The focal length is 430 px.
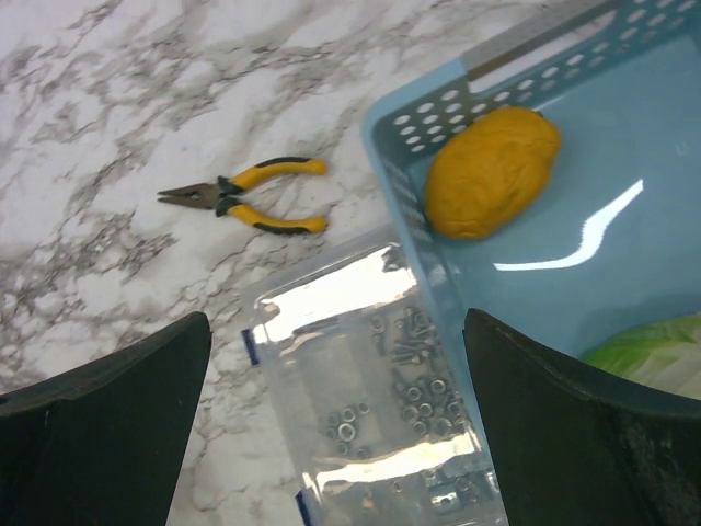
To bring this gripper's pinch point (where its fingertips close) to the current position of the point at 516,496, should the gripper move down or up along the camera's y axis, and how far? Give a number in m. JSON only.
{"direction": "down", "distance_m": 0.036}

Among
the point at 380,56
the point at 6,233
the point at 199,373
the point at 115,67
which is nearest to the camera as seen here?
the point at 199,373

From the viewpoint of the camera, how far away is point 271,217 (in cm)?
34.8

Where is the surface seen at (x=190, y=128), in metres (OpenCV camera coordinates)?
(-0.146, -0.122, 0.381)

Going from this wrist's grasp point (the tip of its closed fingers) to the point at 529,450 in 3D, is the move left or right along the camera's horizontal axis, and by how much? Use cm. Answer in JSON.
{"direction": "right", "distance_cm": 4.5}

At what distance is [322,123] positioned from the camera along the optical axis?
1.118 feet

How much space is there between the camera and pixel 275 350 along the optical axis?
30.4cm

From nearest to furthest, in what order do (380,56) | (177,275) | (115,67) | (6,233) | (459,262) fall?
(459,262) → (380,56) → (177,275) → (115,67) → (6,233)

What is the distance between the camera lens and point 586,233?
0.275 meters

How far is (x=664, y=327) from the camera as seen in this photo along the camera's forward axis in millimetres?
234

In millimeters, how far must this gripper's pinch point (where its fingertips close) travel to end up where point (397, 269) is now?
141

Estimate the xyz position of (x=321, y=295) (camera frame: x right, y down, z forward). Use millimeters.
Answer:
(-22, 21, 302)

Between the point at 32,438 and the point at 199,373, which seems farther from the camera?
the point at 199,373

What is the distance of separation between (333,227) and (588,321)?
0.617ft

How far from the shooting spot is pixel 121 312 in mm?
396

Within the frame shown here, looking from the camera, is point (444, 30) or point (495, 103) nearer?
point (495, 103)

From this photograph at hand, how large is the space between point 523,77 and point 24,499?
0.277 m

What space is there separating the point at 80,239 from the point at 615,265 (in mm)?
457

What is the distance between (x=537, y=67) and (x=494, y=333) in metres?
0.193

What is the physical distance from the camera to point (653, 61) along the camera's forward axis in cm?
26.7

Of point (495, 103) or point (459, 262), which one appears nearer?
point (495, 103)

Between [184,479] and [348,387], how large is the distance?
18.7cm

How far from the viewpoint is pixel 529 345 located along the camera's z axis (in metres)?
0.107

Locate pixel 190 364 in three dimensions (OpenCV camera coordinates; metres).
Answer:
(-0.049, 0.030, 0.129)

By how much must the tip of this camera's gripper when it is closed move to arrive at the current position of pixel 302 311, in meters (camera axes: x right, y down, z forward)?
(-0.030, 0.013, 0.156)

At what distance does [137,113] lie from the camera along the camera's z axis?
401 mm

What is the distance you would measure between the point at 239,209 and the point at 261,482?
22.0 cm
